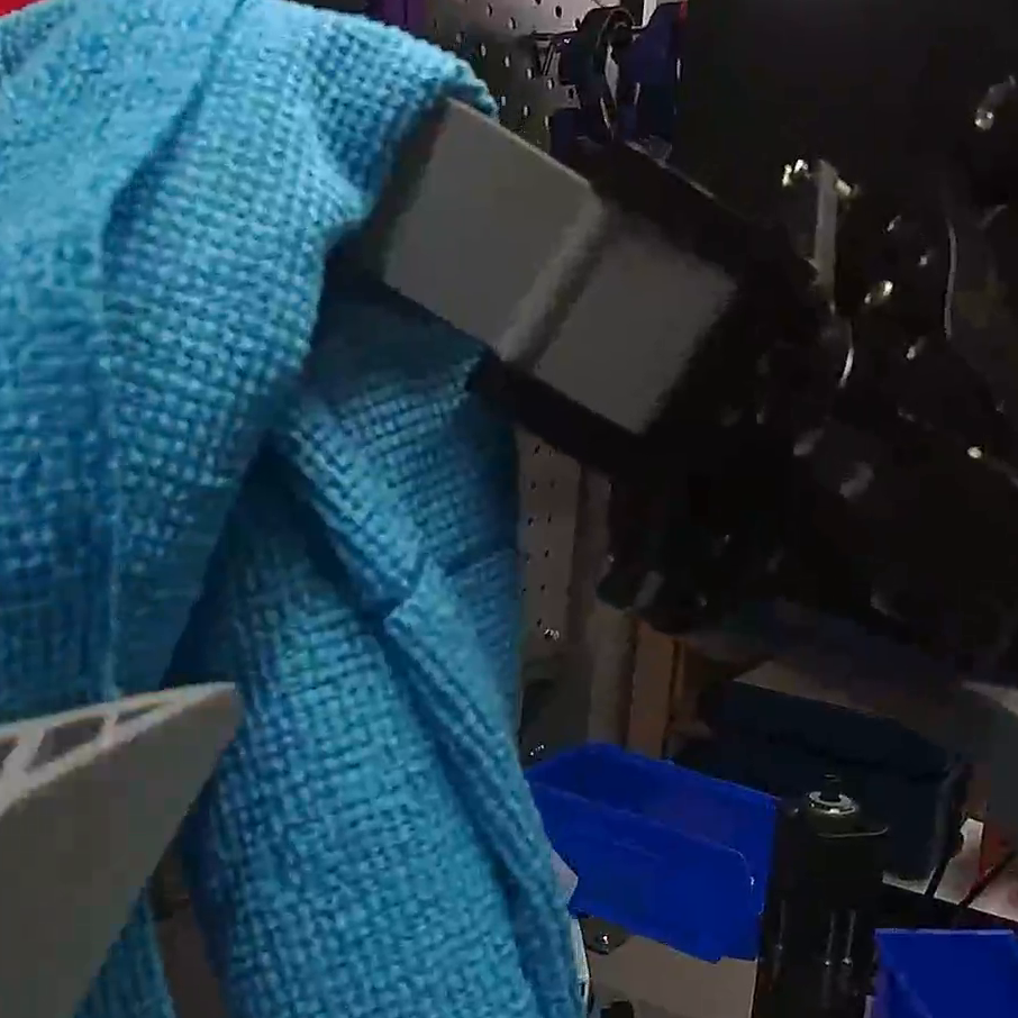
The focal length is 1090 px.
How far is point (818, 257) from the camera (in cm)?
16.1
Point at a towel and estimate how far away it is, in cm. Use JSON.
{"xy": [101, 444], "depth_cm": 10.9}
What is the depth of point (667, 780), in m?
0.772
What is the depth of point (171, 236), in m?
0.117
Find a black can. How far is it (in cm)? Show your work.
Pixel: (829, 847)
Opposite edges: (758, 965), (873, 979)
Apparent size = sqrt((873 - 758)^2 + (979 - 965)^2) = 116 px
True size ≈ 6.5 cm
Depth = focal length * true size / apparent size = 1090 * 6.5 / 116 = 61.1 cm
